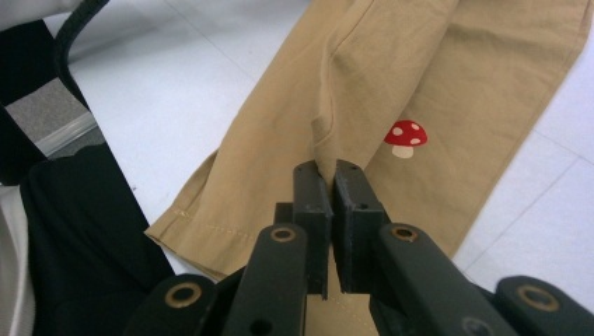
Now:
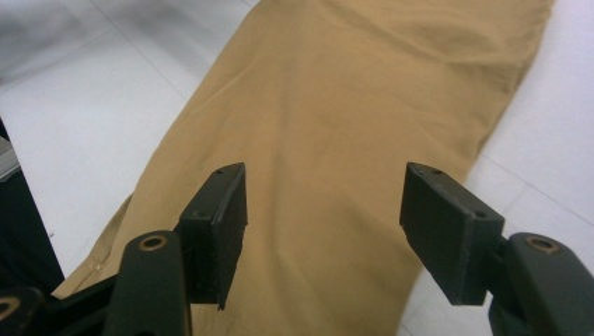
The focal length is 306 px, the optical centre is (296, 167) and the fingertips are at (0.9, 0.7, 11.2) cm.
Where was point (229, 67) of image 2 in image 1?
[297, 44]
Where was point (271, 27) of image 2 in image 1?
[335, 7]
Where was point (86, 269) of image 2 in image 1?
[171, 215]
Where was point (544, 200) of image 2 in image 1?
out of view
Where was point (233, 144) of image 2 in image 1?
[303, 105]
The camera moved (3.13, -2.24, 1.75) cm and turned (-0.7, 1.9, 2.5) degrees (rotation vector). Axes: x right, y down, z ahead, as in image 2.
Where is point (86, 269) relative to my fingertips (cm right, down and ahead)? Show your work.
Match in image 1: (171, 215)
Lens distortion: small
Corrected for the turn = (171, 215) rotated by (0.7, -1.9, -2.5) degrees = (161, 218)
Shift in x = 161 − 86 = 75 px
Pixels from centre = 161 − 296 = -135 px
Depth = (focal length × move right − pixels from centre × move ahead) / shift = (306 × 3.13 − (-135) × 1.75) / 75 = (957.78 − (-236.25)) / 75 = 1194.03 / 75 = 15.9 cm
Right of the camera ≈ -11.1 cm
Down from the camera ≈ 5.4 cm
Offset = (right, down, depth) − fingertips = (-11.1, 5.4, 15.9) − (0.9, 0.7, 11.2) = (-12.0, 4.7, 4.7) cm
Between the fingers? no
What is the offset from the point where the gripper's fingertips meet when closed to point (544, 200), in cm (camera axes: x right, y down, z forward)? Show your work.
Match in image 1: out of view, so can't triangulate
Depth by eye ≈ 14.5 cm
Right of the camera ≈ 11.9 cm
Down from the camera ≈ 1.6 cm
Offset = (right, down, depth) − fingertips = (11.9, 1.6, 14.5) − (0.9, 0.7, 11.2) = (11.0, 0.9, 3.3) cm
Between the fingers? no
